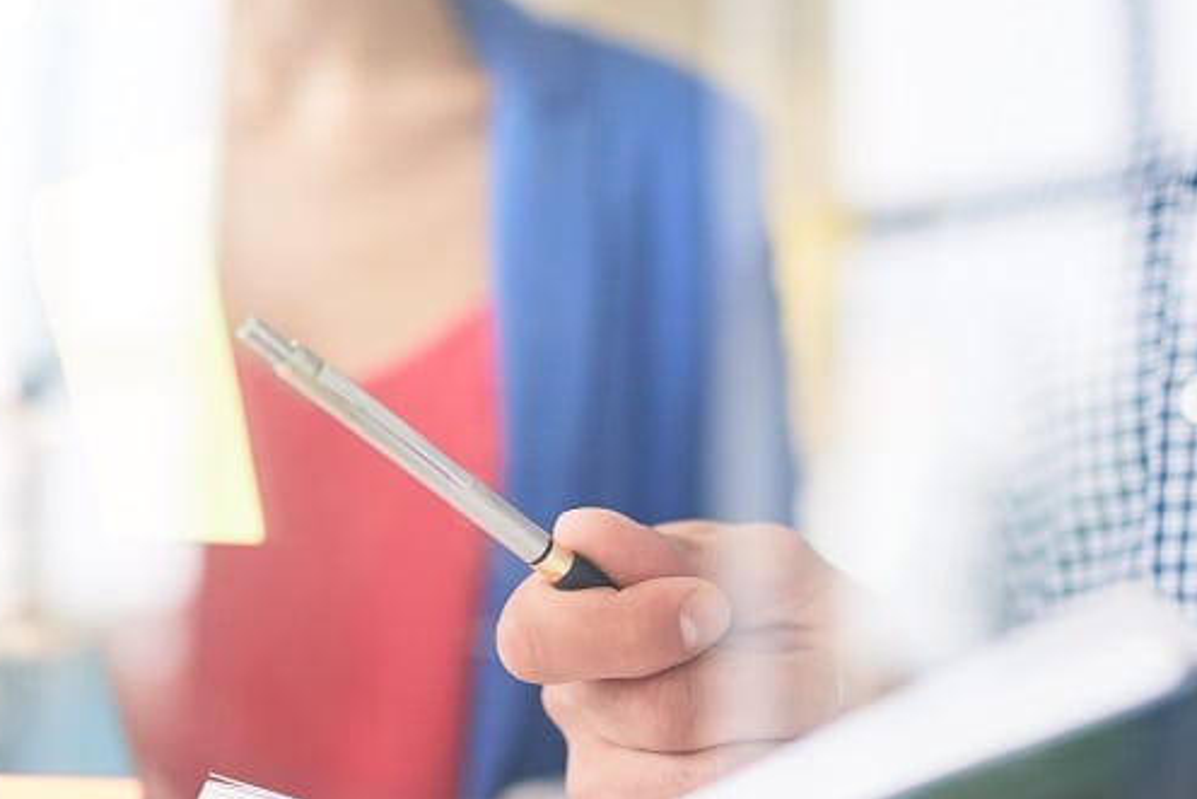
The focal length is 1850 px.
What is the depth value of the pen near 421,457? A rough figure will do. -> About 12 in
